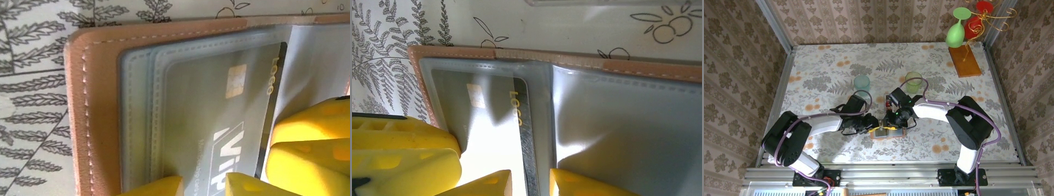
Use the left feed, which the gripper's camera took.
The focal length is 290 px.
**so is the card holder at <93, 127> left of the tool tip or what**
Yes.

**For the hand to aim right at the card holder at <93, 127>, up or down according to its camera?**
Up.

